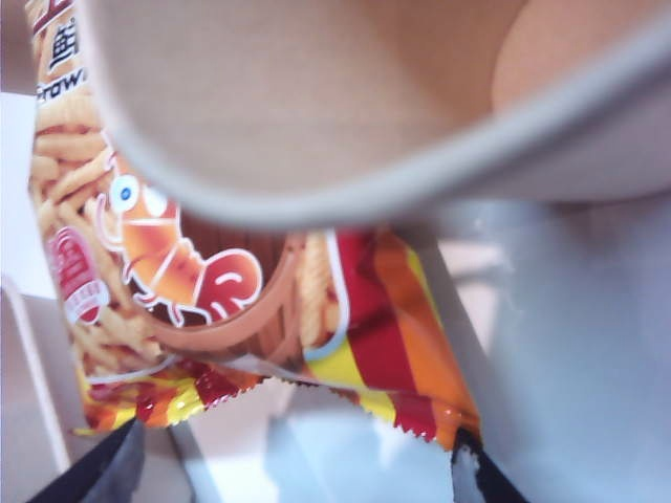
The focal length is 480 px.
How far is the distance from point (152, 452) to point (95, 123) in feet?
0.403

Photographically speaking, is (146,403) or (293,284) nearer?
(293,284)

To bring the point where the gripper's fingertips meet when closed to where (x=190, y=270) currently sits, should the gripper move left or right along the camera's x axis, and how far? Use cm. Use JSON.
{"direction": "left", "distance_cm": 2.6}

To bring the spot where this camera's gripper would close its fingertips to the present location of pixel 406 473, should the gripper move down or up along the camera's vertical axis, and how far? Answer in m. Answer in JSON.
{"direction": "down", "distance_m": 0.024}

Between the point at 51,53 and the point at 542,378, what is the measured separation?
0.526 feet

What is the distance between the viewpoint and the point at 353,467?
0.467 feet

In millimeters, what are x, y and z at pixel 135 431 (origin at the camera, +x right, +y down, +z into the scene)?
(-41, 36, 96)

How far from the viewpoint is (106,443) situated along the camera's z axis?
8.8cm

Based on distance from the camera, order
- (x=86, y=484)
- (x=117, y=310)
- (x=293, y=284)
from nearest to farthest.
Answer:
(x=86, y=484)
(x=293, y=284)
(x=117, y=310)

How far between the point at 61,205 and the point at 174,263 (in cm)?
4.7

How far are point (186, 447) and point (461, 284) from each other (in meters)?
0.137

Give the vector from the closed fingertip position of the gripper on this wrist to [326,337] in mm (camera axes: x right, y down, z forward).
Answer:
(6, -19, 3)

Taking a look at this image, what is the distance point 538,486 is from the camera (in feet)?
0.356

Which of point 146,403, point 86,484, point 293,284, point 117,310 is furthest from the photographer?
point 146,403

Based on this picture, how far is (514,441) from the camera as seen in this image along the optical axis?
0.112 metres

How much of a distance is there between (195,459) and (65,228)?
108mm

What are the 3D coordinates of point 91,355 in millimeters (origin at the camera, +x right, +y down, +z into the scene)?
(-73, 31, 140)

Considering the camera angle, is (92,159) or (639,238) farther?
(92,159)

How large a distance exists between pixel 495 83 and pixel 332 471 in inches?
4.70

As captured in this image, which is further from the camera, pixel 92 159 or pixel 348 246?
pixel 92 159

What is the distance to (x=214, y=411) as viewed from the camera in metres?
0.186

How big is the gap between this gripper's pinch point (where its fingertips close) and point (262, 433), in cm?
8.0

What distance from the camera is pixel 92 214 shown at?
12.6cm

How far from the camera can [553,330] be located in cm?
10.8

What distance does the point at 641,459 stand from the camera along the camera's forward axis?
9.6 centimetres

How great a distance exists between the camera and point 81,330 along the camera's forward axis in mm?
140

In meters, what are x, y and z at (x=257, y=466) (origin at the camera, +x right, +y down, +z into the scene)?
(-0.030, 0.077, 0.169)
